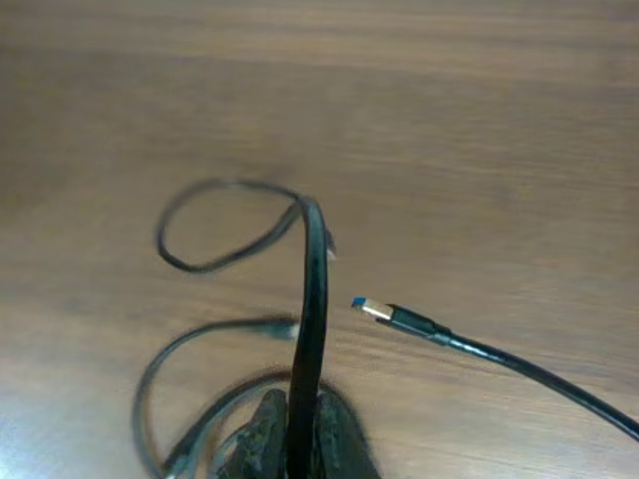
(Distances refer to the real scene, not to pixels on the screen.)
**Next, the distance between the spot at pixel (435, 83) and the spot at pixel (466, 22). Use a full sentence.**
The spot at pixel (466, 22) lies at a distance from the spot at pixel (435, 83) of about 7.3 centimetres.

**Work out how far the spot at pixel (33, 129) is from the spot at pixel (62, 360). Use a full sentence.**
The real-world distance between the spot at pixel (33, 129) and the spot at pixel (62, 360) is approximately 24.3 centimetres.

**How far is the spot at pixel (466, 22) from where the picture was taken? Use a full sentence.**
From the lens, the spot at pixel (466, 22) is about 49.5 centimetres away.

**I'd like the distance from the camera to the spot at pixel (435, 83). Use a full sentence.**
Seen from the camera, the spot at pixel (435, 83) lies at a depth of 48.6 centimetres.

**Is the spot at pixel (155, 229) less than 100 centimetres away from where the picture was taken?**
yes

